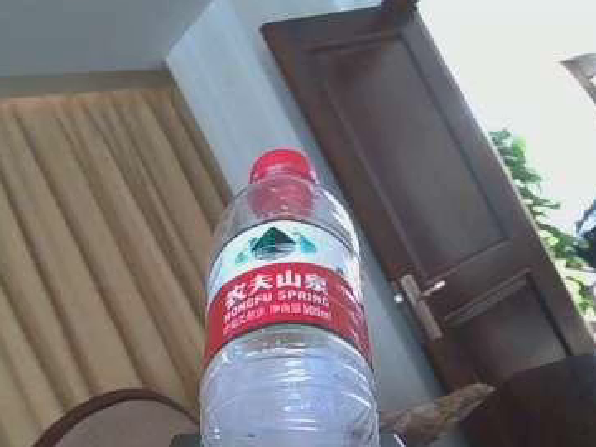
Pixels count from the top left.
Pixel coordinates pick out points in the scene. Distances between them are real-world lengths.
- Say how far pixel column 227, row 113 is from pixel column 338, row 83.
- 0.46 meters
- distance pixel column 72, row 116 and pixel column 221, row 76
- 0.75 meters
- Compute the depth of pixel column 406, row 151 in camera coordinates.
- 2.53 meters
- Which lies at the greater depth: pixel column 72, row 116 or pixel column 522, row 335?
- pixel column 72, row 116
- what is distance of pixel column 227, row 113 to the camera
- 2.61 meters
